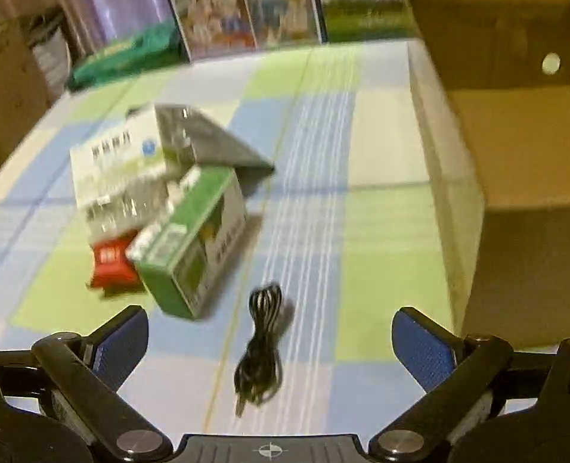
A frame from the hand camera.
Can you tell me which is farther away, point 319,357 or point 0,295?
point 0,295
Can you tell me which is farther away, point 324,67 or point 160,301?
point 324,67
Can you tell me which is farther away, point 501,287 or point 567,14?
point 567,14
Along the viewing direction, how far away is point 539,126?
about 40.7 centimeters
